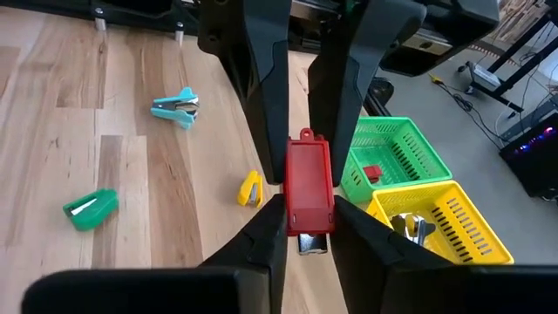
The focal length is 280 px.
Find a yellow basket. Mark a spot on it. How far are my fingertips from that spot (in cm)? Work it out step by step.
Where the fingertips would meet: pixel (311, 205), depth ≈ 10.9 cm
Yellow basket: pixel (464, 240), depth ≈ 35.9 cm
Forward = object depth - fingertip depth = 35.9 - 10.9 = 25.0 cm
Right of the fingertips ≈ 22.0 cm
Down from the fingertips ≈ 8.9 cm
Distance = √(forward² + right² + down²) = √(25.0² + 22.0² + 8.9²) = 34.5 cm
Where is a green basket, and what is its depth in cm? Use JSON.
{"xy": [390, 145], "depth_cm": 45.8}
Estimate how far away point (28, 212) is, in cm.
23.4
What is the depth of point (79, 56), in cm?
35.9
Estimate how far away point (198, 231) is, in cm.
27.4
